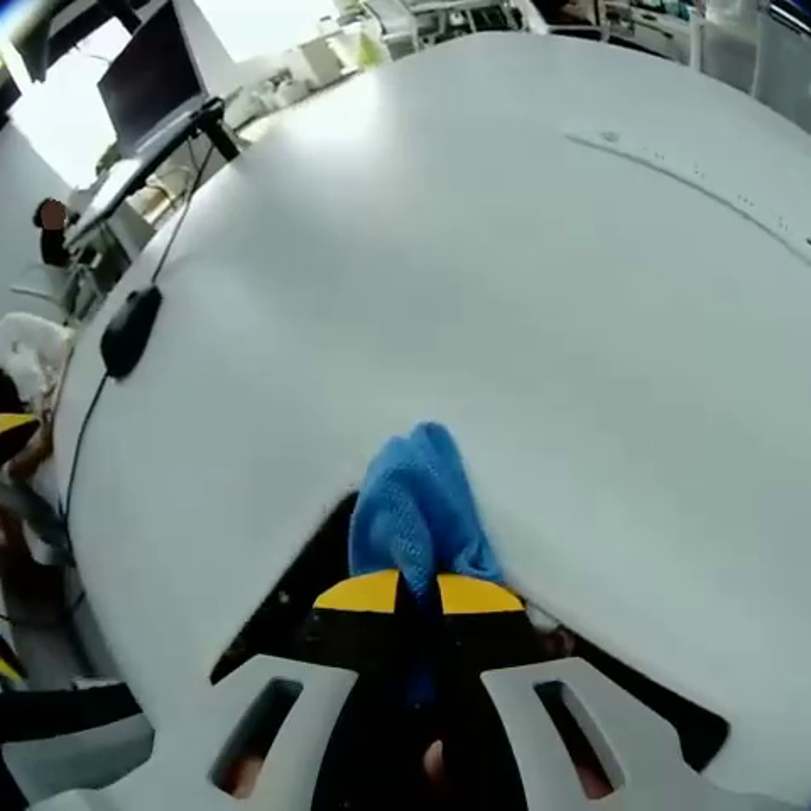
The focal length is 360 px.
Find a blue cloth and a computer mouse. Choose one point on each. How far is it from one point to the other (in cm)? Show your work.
Blue cloth: at (416, 524), depth ≈ 11.5 cm
Computer mouse: at (122, 345), depth ≈ 25.4 cm
Offset across the image ≈ 28.2 cm
Depth offset = 25.4 − 11.5 = 13.9 cm
Distance = √(offset across the image² + depth offset²) = √(28.2² + 13.9²) = 31.4 cm
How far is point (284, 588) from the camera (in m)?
0.14
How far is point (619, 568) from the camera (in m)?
0.11
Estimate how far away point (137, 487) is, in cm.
20.6
